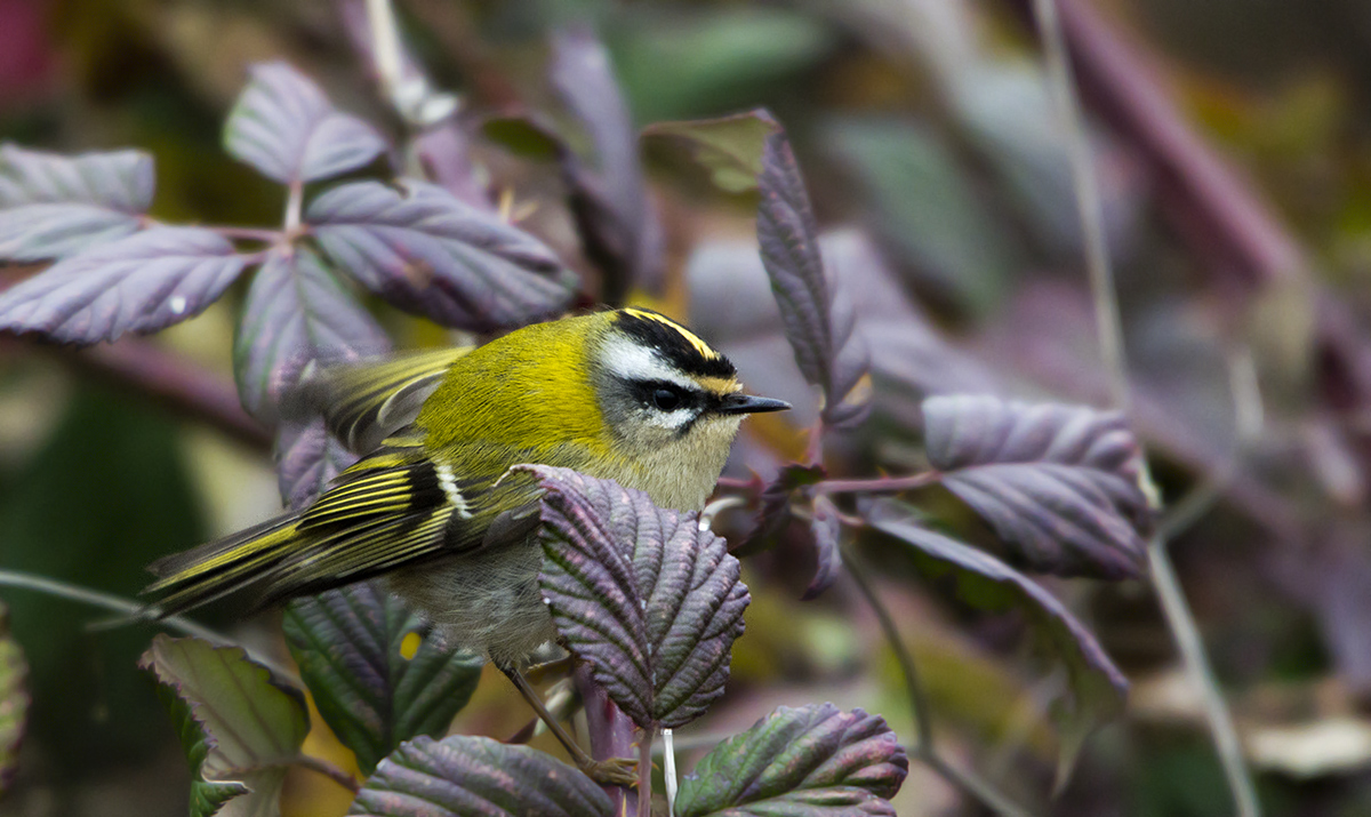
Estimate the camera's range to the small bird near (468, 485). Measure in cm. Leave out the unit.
24.8

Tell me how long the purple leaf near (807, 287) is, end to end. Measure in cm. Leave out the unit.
3.7

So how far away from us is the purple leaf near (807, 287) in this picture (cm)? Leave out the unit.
22.6

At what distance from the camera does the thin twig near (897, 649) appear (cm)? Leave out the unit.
24.7

